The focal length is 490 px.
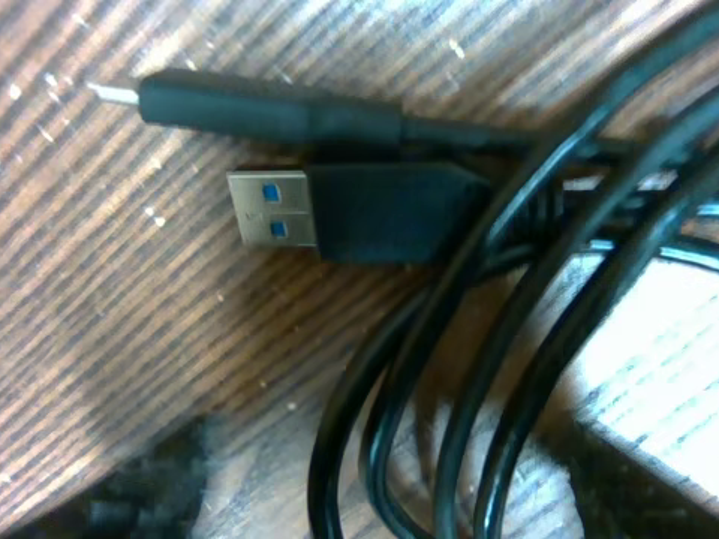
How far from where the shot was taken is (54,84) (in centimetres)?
7.7

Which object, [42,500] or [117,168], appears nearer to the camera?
[117,168]

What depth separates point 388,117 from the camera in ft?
0.21

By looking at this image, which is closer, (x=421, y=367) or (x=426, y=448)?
(x=421, y=367)

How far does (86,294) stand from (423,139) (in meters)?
0.07

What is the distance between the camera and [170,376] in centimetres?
9.6

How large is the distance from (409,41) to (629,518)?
78mm

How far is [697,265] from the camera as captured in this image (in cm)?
7.2

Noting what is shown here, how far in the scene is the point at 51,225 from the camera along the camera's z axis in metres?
0.09

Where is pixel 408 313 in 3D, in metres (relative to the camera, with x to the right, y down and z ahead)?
(0.008, 0.007, 0.076)

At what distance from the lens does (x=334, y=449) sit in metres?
0.08

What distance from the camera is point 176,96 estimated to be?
6.7 cm

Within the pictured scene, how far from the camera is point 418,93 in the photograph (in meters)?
0.07

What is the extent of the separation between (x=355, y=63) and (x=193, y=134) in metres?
0.03

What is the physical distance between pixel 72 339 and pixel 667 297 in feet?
0.35

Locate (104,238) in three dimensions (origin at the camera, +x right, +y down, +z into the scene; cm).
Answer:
(-4.3, -0.5, 8.6)

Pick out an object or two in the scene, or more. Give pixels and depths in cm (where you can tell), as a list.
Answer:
- cables (559, 238)
- blue-tongued USB plug (274, 210): 7.6 cm
- slimmer black plug (199, 102): 6.7 cm
